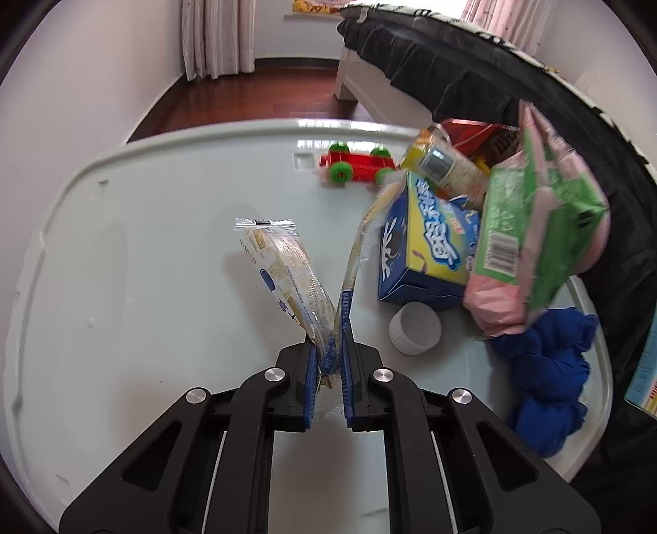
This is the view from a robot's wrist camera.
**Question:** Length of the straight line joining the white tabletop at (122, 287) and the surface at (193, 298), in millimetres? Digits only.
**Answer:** 61

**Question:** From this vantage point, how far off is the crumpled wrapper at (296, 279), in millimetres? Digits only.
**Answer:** 105

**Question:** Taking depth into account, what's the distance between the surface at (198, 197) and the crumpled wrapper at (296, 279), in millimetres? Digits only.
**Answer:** 135

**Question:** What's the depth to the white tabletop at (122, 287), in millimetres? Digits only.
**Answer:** 132

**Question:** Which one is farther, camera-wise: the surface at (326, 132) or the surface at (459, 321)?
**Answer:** surface at (326, 132)

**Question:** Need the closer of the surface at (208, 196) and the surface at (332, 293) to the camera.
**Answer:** surface at (332, 293)

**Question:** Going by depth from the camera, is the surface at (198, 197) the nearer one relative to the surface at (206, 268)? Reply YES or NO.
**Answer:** NO

